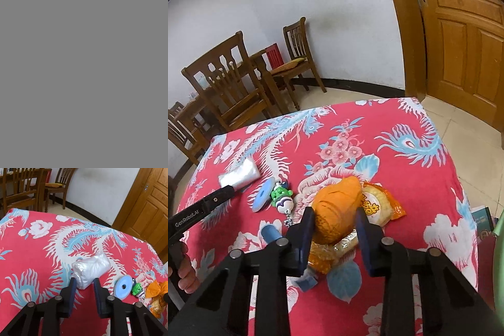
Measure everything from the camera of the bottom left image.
Which is at a greater distance from the camera, the table at pixel x=18, y=250 or point x=123, y=191?
a: the table at pixel x=18, y=250
b: point x=123, y=191
b
I want the one farther from the camera, point x=105, y=196 or point x=94, y=294.
a: point x=94, y=294
b: point x=105, y=196
b
From the camera, how far is point x=70, y=262?
a: 2.9 inches
b: 6.2 inches
b
What distance separates point x=67, y=180 from the camera?
a: 20.3 inches
b: 13.4 inches
c: 46.8 inches
d: 30.8 inches
c
